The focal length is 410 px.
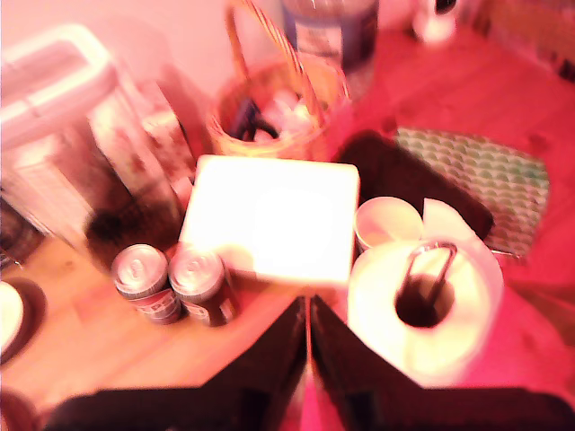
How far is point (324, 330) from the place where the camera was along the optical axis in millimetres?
105

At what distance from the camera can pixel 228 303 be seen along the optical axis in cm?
48.7

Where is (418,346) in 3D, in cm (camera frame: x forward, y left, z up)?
(28.0, -8.5, -8.6)

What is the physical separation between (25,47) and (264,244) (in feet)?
1.109

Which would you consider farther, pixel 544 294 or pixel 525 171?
pixel 525 171

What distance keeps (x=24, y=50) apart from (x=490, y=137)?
0.649 meters

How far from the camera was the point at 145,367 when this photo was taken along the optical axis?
0.507 metres

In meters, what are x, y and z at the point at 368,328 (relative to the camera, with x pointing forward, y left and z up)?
(0.290, -0.054, -0.077)

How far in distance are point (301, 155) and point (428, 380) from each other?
0.350m

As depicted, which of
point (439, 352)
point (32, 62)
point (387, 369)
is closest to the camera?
point (387, 369)

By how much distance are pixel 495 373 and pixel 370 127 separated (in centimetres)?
42.0

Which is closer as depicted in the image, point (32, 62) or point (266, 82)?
point (32, 62)

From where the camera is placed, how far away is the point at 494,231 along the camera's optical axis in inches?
21.72

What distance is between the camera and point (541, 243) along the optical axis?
1.808ft

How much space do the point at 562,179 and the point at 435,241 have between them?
1.363 feet

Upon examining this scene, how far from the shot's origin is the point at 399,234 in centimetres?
50.2

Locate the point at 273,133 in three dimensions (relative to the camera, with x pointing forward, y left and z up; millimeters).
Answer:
(643, 32, 138)

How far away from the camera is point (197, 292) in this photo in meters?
0.440

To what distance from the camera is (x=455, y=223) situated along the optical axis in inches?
13.53

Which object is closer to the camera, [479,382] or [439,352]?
[439,352]

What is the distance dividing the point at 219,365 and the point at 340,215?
23.7 cm

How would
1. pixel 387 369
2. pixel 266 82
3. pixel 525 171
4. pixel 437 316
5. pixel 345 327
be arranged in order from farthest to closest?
pixel 266 82, pixel 525 171, pixel 437 316, pixel 345 327, pixel 387 369

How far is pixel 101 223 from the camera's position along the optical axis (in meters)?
0.568
